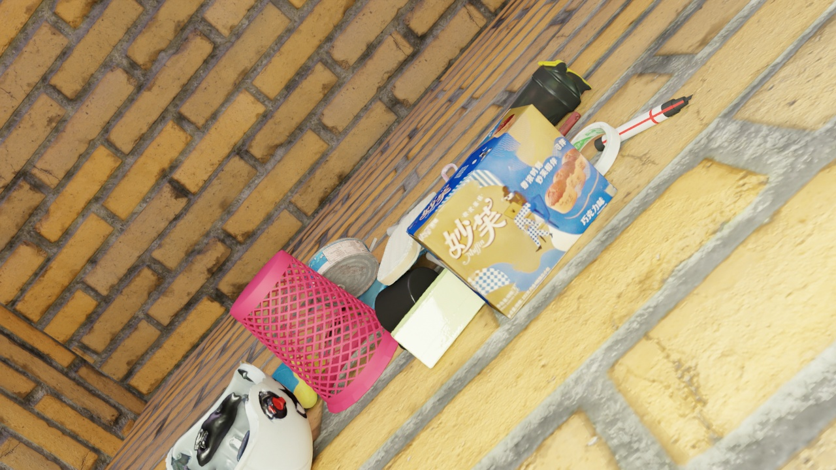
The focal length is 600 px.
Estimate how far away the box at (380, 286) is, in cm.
116.4
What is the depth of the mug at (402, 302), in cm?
88.7
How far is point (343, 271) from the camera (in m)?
1.048
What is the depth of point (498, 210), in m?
0.686
